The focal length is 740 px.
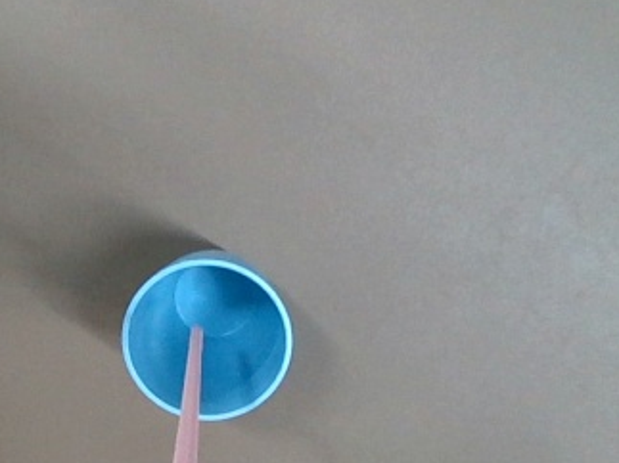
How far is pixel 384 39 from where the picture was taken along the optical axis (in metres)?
0.43

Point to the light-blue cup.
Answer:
[207, 339]

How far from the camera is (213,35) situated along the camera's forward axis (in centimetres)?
42.2

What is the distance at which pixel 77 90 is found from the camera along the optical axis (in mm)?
419

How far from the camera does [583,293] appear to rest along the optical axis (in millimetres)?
457

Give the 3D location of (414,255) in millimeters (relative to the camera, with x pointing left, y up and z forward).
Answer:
(-60, -15, 446)

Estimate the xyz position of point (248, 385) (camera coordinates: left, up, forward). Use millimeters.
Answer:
(31, -76, 362)

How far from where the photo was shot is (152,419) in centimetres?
44.4

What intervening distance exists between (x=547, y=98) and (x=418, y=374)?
17.5 cm

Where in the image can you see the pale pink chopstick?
(188, 458)

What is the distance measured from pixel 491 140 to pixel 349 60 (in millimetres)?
93

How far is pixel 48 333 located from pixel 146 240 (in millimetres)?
84

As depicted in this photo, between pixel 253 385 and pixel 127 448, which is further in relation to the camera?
pixel 127 448

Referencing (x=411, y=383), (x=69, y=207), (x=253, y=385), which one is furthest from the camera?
(x=411, y=383)

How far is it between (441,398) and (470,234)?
0.333 ft

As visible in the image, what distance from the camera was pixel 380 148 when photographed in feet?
1.43

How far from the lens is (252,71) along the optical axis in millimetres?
426

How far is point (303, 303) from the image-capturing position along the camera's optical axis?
44.4 centimetres

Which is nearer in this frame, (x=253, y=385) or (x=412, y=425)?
(x=253, y=385)
